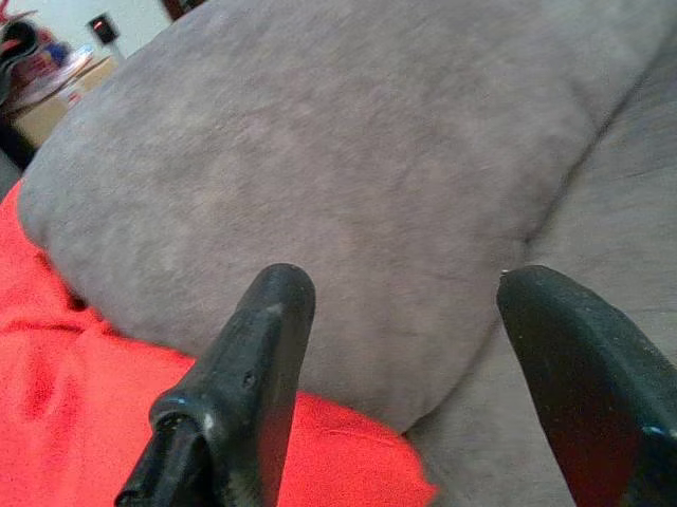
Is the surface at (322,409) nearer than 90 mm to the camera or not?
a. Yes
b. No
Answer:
b.
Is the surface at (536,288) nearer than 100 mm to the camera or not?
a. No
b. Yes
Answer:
b.
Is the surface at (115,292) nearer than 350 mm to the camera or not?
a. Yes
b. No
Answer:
a.
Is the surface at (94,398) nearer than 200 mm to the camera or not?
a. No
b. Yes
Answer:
b.
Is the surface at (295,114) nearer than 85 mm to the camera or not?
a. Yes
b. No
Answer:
b.
